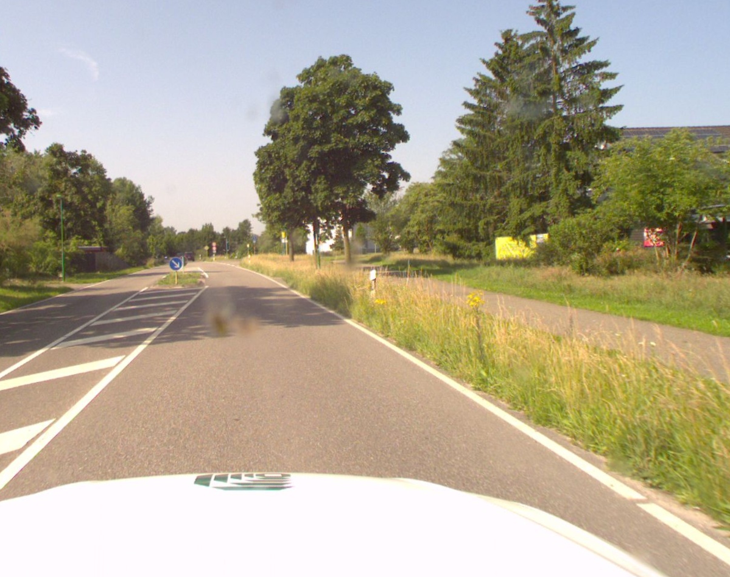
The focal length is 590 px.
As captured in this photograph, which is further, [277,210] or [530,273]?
[277,210]

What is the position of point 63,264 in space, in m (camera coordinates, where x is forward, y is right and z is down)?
(30.80, -17.08, -1.26)

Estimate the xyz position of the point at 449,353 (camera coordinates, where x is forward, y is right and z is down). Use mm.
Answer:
(7961, 981, 800)

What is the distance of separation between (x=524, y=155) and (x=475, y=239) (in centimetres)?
688

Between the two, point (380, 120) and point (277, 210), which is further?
point (277, 210)

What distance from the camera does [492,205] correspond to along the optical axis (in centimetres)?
4092

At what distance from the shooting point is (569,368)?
18.9 ft

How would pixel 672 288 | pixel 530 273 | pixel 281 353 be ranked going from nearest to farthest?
pixel 281 353 < pixel 672 288 < pixel 530 273

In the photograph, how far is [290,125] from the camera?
2489 centimetres

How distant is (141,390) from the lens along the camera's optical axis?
21.3 feet

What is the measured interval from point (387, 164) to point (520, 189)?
1310 centimetres

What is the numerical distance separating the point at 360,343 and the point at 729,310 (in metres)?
7.08

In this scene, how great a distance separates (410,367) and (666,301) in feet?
26.8

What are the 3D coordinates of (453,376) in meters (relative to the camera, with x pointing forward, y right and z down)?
(7.67, 0.98, 1.04)

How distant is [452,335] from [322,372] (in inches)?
75.1

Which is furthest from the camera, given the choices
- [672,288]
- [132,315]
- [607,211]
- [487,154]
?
[487,154]

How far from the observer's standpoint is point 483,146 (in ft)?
131

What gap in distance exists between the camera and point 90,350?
8930 millimetres

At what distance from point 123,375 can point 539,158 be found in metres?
34.4

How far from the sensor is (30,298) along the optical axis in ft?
64.7

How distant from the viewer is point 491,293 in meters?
19.1

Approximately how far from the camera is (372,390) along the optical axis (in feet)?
22.6

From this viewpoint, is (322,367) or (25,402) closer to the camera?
(25,402)
